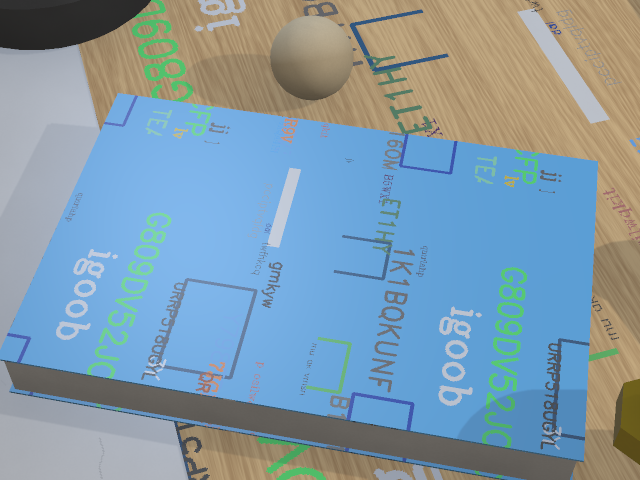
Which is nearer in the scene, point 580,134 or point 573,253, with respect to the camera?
point 573,253

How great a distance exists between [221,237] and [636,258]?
0.19 meters

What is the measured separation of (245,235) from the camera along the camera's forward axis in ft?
1.58

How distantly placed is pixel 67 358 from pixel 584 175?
9.65 inches

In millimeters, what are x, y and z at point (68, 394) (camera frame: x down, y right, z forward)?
(64, -104, 454)

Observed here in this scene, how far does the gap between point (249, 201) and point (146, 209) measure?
4.6 cm

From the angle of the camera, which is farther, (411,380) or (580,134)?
(580,134)

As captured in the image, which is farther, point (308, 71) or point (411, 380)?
point (308, 71)

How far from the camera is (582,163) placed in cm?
51.1

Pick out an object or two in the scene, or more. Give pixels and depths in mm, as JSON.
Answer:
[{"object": "ball", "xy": [311, 57], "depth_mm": 542}]

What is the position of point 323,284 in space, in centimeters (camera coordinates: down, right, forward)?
(1.9, 0.1, 46.5)

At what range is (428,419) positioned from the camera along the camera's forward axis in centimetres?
42.4

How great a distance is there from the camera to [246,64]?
0.59 m

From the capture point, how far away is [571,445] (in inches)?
16.41

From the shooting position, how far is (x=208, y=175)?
50.5 cm

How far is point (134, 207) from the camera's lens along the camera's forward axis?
0.49 meters

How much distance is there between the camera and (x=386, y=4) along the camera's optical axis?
0.62 m

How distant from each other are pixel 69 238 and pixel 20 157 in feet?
0.29
